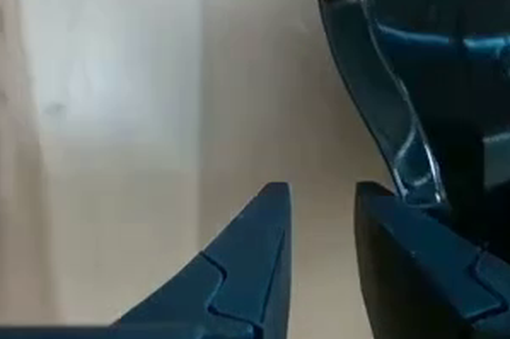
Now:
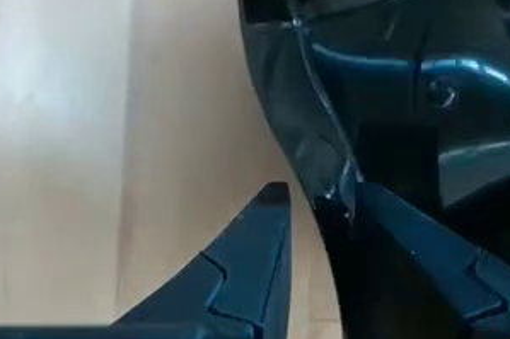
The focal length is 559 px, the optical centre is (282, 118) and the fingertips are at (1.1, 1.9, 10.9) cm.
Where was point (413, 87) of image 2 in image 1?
[466, 66]
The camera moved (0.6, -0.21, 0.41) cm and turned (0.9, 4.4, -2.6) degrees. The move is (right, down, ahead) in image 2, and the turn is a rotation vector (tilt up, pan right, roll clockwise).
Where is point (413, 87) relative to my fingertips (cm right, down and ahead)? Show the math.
Same point in image 1: (466, 66)
Lens distortion: small
With the camera's turn undone = (466, 66) rotated by (-0.9, -4.4, 2.6) degrees = (421, 83)
Parallax in x = 421 - 413 = 8 px, too small to triangulate
Depth ≈ 11.5 cm
Right of the camera = (x - centre x) * depth / focal length = (413 - 282) * 11.5 / 559 = 2.7 cm
Down from the camera = (y - centre y) * depth / focal length = (87 - 118) * 11.5 / 559 = -0.6 cm
From the fingertips = (right, down, depth) - fingertips = (2.7, -0.6, 11.5) - (1.1, 1.9, 10.9) = (1.6, -2.5, 0.6) cm
Between the fingers? no
